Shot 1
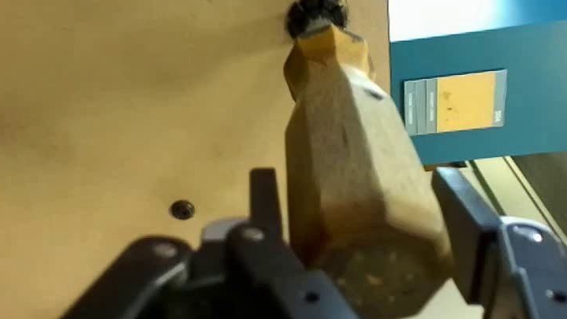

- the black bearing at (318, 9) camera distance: 27.0 cm
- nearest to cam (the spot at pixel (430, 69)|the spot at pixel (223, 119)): the spot at pixel (223, 119)
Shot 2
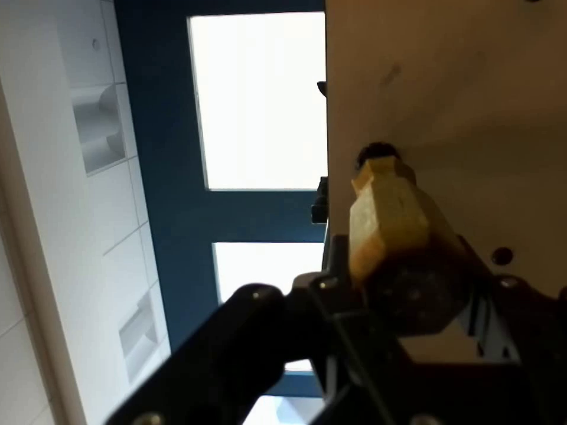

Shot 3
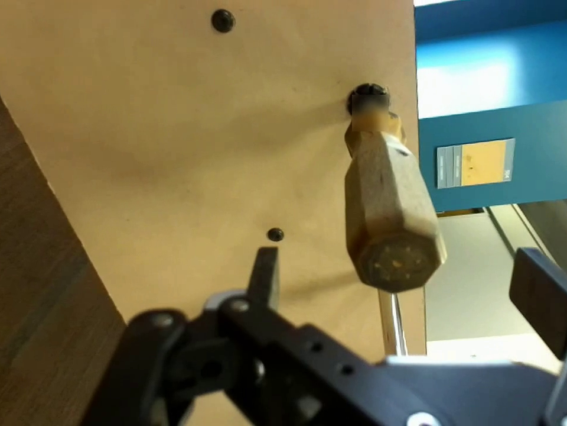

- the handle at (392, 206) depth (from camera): 15.6 cm
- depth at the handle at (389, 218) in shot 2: 13.7 cm
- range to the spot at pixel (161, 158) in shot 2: 445.4 cm
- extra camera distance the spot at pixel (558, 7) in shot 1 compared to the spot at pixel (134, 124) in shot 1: 186.1 cm
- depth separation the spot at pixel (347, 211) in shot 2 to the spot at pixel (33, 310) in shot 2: 292.9 cm
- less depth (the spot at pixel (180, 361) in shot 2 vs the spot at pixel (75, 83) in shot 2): the spot at pixel (180, 361) in shot 2
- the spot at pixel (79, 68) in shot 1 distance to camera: 28.9 cm
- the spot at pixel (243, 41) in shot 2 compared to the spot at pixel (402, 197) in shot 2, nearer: the spot at pixel (402, 197) in shot 2
